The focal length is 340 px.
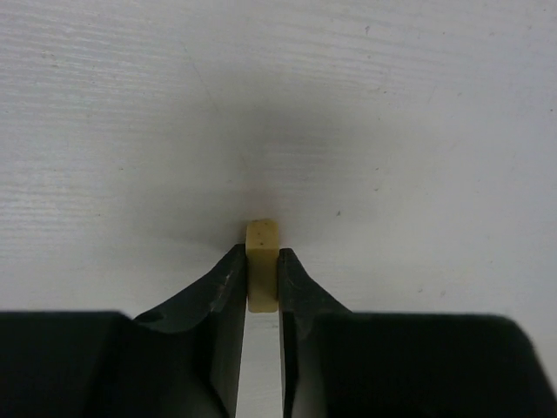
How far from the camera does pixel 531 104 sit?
15.1 cm

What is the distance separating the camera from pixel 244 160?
0.428 ft

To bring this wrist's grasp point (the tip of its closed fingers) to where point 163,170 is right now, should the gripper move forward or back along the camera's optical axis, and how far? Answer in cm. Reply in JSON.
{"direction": "back", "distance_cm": 2.5}

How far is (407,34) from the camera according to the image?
124 millimetres

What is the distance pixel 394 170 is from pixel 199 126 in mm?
85

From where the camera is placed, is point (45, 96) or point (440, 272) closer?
point (45, 96)

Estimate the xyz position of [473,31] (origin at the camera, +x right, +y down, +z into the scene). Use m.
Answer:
(0.076, -0.070, 0.129)

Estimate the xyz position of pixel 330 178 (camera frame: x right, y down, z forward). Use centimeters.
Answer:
(2.3, -1.5, 14.3)

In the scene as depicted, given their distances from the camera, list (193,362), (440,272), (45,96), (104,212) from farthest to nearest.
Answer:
(440,272), (104,212), (45,96), (193,362)

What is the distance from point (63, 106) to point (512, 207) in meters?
0.207

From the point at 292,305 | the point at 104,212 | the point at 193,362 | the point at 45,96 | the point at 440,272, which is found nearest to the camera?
the point at 193,362

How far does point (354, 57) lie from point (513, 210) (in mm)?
125

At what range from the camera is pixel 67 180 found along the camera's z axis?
0.118 metres

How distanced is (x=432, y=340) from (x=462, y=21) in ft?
0.454

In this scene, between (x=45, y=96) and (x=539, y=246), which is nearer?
(x=45, y=96)

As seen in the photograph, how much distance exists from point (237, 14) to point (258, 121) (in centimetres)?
3.5

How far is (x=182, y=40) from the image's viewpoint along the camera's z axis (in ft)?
0.352

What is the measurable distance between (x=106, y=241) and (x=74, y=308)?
1.41 inches

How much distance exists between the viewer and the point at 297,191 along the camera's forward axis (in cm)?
14.2

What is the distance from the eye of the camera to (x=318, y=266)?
16.3 cm

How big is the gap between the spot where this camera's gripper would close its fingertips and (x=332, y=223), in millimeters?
34

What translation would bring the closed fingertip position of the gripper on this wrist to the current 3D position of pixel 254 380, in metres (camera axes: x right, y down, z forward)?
(-0.006, 0.076, 0.040)

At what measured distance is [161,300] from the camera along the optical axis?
150 millimetres

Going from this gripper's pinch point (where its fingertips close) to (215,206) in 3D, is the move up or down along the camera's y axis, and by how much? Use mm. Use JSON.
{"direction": "up", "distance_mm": 20}

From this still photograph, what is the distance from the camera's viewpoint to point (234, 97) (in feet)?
0.390

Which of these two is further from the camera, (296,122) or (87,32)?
(296,122)

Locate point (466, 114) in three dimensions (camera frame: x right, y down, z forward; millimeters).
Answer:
(83, -43, 145)
